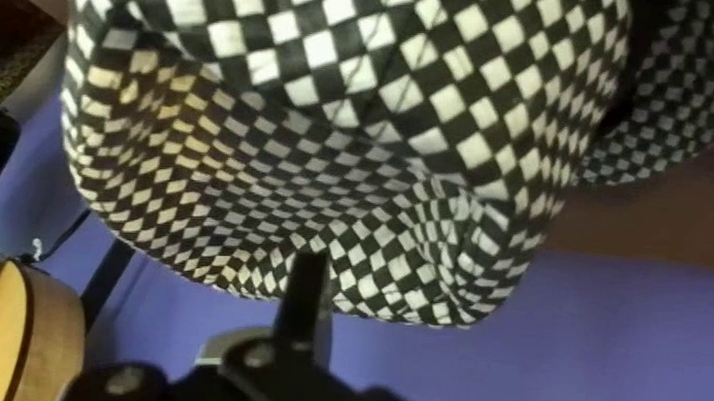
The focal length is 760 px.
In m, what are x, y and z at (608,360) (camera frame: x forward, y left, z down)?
(0.369, -0.124, 0.079)

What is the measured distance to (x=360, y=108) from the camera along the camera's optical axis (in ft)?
0.455

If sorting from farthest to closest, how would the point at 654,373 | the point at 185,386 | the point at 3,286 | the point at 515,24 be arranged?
the point at 3,286 > the point at 654,373 > the point at 515,24 > the point at 185,386

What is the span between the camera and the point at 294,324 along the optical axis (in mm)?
127

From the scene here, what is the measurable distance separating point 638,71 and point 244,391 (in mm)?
127

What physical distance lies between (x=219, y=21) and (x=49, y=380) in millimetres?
581

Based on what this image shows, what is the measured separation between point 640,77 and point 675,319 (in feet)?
0.682

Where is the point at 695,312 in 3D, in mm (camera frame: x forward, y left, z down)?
(350, -160, 53)

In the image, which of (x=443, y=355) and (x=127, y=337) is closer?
(x=443, y=355)

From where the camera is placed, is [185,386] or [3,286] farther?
[3,286]

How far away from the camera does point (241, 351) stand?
116 millimetres

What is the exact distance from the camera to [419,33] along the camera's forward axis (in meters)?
0.138

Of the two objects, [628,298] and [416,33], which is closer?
[416,33]

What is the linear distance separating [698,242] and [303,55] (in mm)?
256

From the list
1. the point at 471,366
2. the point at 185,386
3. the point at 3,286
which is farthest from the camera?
the point at 3,286

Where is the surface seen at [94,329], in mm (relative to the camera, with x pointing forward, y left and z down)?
(794, 269, 133)

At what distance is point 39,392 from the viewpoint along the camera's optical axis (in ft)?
2.081

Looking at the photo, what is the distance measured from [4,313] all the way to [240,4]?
0.636 metres

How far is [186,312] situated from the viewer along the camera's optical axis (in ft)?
2.301

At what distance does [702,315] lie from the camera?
347mm

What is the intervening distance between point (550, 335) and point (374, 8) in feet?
0.985

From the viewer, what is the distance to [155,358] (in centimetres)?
69.3

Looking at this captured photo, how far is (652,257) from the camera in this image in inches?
14.62
